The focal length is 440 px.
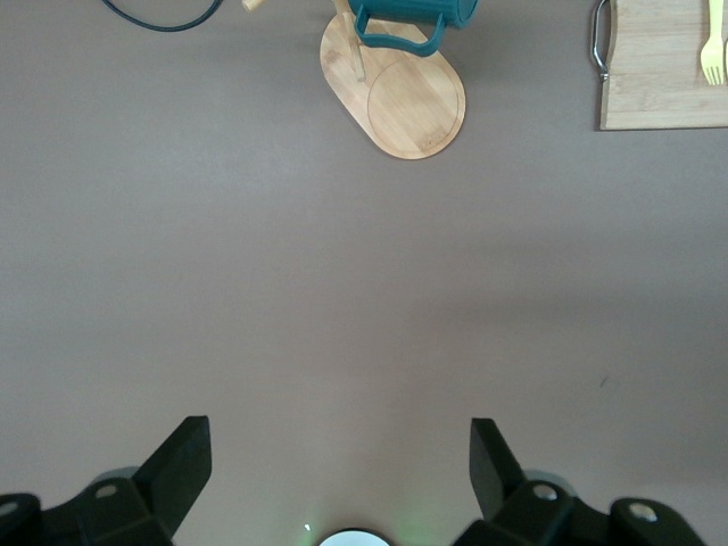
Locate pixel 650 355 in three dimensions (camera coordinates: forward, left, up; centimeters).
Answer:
(64.0, -41.3, -11.3)

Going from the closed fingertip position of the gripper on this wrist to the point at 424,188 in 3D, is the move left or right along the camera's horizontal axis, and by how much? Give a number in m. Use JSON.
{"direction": "right", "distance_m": 0.089}

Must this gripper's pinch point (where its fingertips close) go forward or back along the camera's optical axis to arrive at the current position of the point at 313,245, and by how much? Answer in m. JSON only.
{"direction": "forward", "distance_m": 0.463}

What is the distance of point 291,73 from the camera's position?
586 millimetres

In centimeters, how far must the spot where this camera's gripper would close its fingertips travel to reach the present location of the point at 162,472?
6.6

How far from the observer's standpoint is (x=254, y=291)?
0.644 metres

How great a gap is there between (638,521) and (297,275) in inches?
22.40

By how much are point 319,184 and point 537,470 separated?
1.791 ft

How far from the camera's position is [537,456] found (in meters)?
0.676

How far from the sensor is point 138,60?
590 millimetres

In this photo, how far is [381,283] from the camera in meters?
0.635

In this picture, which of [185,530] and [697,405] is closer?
[697,405]

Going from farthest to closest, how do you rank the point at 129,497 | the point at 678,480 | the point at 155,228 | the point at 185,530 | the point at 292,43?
the point at 185,530 > the point at 678,480 > the point at 155,228 > the point at 292,43 > the point at 129,497

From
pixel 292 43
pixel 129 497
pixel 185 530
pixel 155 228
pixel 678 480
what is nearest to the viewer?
pixel 129 497

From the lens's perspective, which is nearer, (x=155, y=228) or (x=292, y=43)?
(x=292, y=43)

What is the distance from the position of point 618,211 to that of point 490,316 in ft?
0.742

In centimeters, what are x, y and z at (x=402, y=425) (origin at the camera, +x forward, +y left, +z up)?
(67.5, -5.3, -22.7)

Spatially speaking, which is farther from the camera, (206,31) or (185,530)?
(185,530)

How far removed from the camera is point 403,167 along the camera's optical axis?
603mm

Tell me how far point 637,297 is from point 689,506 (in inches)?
13.93

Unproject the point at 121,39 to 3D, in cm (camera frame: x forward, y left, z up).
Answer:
(58.6, 33.0, 32.0)

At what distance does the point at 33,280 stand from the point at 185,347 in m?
0.247

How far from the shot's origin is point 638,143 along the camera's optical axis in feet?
1.922

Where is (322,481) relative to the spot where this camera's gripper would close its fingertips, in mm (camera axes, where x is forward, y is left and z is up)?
(534, 61, -262)

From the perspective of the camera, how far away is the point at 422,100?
1.892 feet

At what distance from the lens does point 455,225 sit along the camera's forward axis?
2.018 feet

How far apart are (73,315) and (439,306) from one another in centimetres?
55.0
